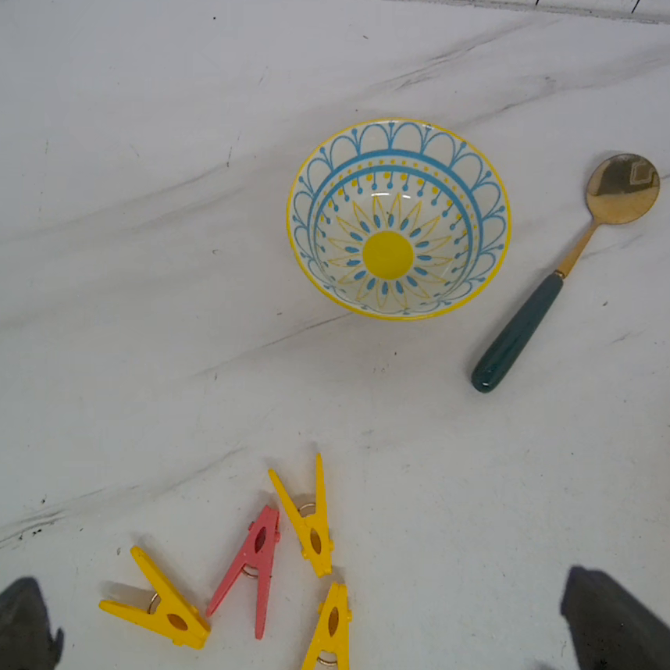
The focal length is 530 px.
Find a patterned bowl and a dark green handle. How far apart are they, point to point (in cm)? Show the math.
Patterned bowl: at (397, 212), depth: about 33.3 cm
Dark green handle: at (522, 326), depth: about 30.0 cm
Gap in the image plane: about 9.2 cm
Depth gap = 33.3 - 30.0 = 3.3 cm
Total distance = sqrt(gap in the image plane^2 + depth gap^2) = sqrt(9.2^2 + 3.3^2) = 9.8 cm
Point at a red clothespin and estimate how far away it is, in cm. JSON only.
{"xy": [256, 557], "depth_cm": 26.2}
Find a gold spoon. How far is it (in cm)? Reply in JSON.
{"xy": [625, 179], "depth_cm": 32.9}
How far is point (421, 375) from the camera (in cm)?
30.3
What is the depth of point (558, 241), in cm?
33.1
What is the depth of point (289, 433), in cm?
29.3
